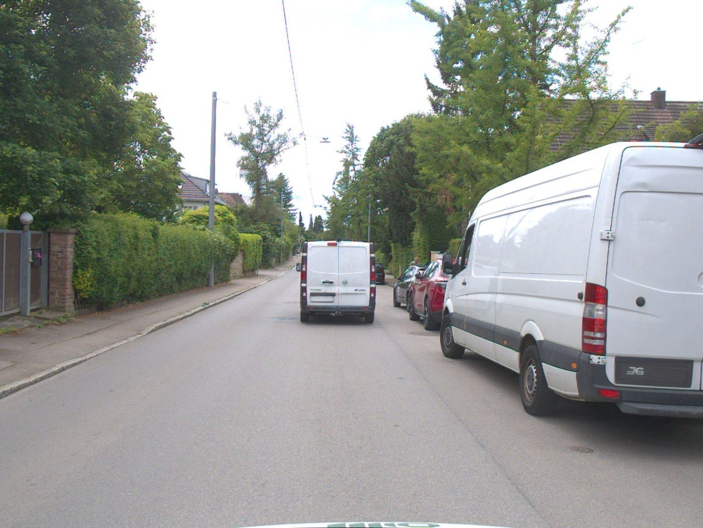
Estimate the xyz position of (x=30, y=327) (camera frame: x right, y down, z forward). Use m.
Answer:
(-6.26, 1.17, 13.77)

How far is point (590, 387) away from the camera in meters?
6.17

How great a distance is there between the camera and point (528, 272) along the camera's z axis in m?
7.94

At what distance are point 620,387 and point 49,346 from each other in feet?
30.7

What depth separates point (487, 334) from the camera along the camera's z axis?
31.8 feet

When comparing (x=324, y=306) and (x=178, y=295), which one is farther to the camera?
(x=178, y=295)

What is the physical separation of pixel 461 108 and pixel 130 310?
1314 cm

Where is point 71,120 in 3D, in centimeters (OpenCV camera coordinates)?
(-621, -304, 1571)

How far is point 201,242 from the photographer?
98.9 ft

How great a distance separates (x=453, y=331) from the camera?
11709 millimetres

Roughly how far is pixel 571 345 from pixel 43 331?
10.5m

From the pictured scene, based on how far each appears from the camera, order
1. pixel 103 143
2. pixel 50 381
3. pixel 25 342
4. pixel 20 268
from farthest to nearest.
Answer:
pixel 103 143 > pixel 20 268 > pixel 25 342 > pixel 50 381

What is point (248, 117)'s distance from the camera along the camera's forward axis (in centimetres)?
7691

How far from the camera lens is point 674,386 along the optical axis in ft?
17.6

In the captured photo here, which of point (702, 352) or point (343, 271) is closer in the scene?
point (702, 352)

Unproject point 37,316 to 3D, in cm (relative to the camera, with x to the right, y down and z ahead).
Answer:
(-642, 102, 1445)

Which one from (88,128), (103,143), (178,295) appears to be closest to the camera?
(88,128)

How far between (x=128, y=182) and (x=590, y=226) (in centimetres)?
3256

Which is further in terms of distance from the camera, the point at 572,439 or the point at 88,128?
the point at 88,128

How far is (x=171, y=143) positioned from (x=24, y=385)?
31064mm

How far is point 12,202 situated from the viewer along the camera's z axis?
14.9 m

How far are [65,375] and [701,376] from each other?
7924mm

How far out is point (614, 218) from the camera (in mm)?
6084
